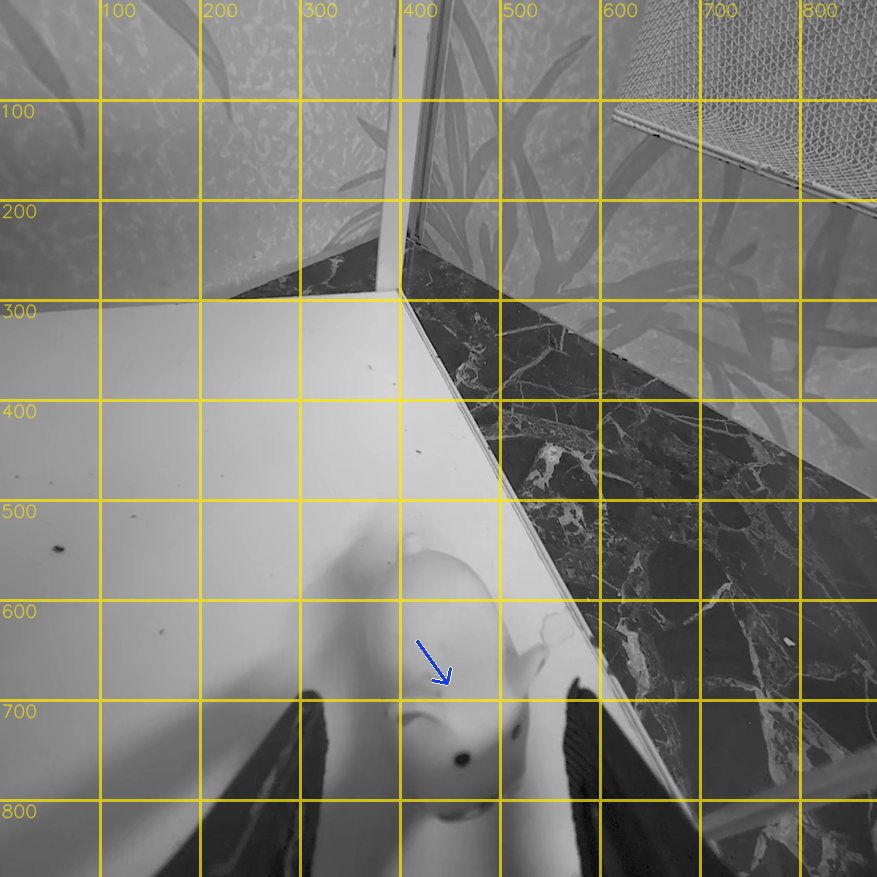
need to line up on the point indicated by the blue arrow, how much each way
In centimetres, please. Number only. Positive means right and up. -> (0.1, 1.1)
